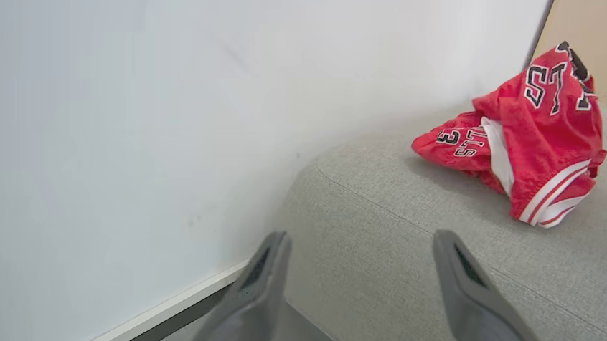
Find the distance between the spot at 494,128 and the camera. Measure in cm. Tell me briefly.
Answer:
37.4 cm.
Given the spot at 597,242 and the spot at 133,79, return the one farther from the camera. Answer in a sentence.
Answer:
It's the spot at 133,79.
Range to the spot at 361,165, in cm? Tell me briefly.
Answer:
About 46.4 cm from the camera.
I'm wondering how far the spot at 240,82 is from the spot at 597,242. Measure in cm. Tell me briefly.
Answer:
roughly 48.4 cm
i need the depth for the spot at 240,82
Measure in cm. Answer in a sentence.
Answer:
It's about 52.5 cm away.
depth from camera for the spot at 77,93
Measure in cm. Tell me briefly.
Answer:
Maybe 39.2 cm.
